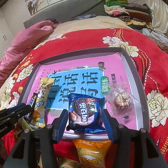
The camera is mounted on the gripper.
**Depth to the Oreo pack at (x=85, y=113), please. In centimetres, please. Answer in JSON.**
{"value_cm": 11.9}

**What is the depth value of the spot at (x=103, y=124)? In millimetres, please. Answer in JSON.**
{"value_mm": 116}

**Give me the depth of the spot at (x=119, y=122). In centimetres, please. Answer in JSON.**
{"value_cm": 11.9}

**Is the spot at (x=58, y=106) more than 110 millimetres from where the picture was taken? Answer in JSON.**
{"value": true}

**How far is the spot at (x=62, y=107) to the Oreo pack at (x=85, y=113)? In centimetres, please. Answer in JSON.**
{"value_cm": 6.3}

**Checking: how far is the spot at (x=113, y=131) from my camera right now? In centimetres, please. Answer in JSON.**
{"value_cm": 6.5}

